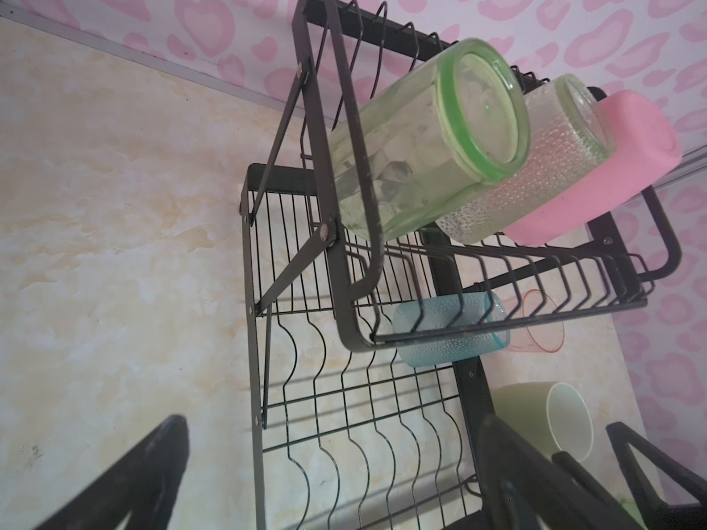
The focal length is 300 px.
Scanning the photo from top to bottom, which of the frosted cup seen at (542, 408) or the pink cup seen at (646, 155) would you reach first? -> the pink cup
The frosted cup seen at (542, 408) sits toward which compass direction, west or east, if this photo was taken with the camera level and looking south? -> west
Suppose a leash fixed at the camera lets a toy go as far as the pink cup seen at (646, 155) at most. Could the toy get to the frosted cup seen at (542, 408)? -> no
